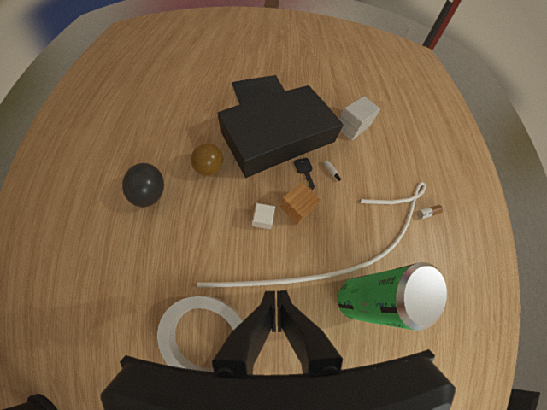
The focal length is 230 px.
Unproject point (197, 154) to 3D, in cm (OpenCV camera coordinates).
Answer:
(-9.4, -6.2, 27.0)

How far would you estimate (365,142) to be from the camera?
351 mm

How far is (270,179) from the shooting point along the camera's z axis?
31.0cm

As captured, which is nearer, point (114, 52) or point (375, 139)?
point (375, 139)

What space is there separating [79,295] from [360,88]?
1.966ft

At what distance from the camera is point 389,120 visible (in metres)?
0.379

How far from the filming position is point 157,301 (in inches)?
9.39

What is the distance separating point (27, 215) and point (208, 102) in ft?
1.326

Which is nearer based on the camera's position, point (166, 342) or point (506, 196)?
point (166, 342)

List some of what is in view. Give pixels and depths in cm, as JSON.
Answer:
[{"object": "ball", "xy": [207, 159], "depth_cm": 27.0}, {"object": "can", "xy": [396, 297], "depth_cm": 13.9}, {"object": "block", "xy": [299, 202], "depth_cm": 26.6}, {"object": "key", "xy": [304, 169], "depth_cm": 31.7}, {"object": "cube", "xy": [263, 216], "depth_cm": 26.6}]

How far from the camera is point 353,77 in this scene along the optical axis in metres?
0.418

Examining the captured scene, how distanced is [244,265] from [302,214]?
9.0cm

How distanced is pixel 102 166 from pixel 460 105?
2.724 ft

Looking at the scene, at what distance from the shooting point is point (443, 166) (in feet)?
1.161

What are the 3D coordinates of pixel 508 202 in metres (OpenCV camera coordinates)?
(2.399, -0.030, 1.487)

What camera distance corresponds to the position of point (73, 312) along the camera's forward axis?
21.3 centimetres

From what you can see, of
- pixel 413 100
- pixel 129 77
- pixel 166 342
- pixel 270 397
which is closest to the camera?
pixel 270 397

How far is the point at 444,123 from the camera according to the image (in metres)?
0.404
